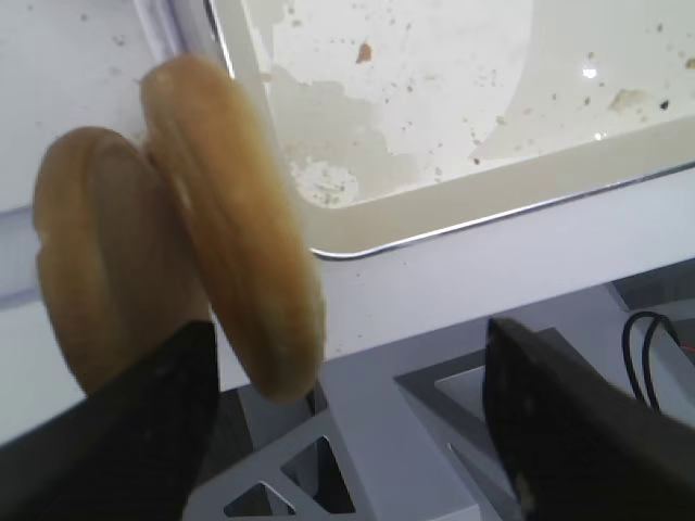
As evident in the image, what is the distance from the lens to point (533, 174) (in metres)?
0.207

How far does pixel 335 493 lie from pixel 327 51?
33.6 centimetres

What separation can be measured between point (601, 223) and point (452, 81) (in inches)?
3.86

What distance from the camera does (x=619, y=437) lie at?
70 mm

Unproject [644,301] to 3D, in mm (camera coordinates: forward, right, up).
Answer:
(455, 251, -56)

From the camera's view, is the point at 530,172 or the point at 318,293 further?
the point at 530,172

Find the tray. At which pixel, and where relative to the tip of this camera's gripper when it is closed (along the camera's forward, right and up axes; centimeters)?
[479, 206], offset (7.7, 4.8, 3.9)

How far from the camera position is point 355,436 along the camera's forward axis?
447 mm

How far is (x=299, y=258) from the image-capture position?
10.8cm

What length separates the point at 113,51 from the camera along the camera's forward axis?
174 mm

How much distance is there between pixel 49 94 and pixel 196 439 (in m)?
0.130

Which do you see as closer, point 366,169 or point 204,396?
point 204,396

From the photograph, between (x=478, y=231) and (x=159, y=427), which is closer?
(x=159, y=427)

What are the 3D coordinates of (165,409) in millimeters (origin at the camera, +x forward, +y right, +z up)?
(88, -30, -29)

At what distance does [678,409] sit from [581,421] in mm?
418

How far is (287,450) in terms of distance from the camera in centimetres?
37.7

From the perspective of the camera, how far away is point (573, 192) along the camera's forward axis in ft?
0.644

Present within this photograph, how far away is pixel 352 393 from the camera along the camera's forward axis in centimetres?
47.8
